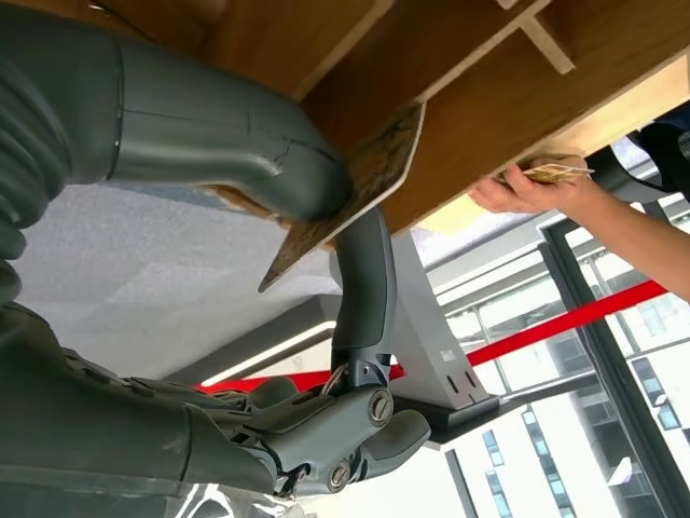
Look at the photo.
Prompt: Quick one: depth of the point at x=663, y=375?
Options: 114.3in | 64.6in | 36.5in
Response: 114.3in

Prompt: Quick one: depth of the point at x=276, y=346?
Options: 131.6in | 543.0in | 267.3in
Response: 131.6in

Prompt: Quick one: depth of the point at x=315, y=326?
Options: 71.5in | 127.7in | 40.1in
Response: 127.7in

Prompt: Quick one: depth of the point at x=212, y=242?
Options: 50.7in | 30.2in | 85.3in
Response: 85.3in

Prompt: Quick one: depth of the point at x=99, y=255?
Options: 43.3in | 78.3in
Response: 78.3in

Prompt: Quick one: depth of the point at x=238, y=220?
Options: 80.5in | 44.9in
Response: 80.5in

